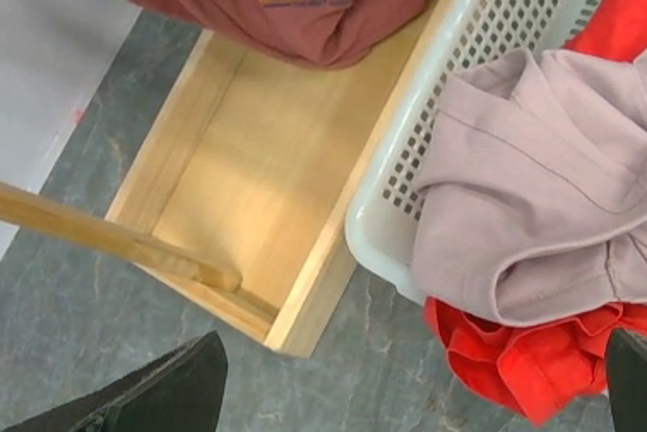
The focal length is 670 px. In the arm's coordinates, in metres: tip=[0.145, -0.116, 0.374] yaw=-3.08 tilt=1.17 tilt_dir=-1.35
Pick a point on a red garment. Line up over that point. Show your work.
Red garment: at (531, 371)
Going straight down, the gripper lands at: (605, 409)
Gap right in the picture ≈ -0.024 m
Gap up in the picture ≈ 0.017 m
Picture right, in the arm's axes = (cos(yaw), sin(yaw)) = (cos(-3.08), sin(-3.08)) = (-0.998, -0.062)
Picture up, in the arm's axes = (-sin(yaw), cos(yaw)) = (0.062, -0.998)
Move = gap right × picture right + gap up × picture up = -0.024 × (-0.998, -0.062) + 0.017 × (0.062, -0.998) = (0.025, -0.015) m
Target = tip + move = (0.145, -0.116) + (0.025, -0.015) = (0.170, -0.131) m
Length of the move = √(0.025² + (-0.015)²) = 0.029 m
Lined up already (within 0.02 m)? 0.029 ≥ 0.02, so no
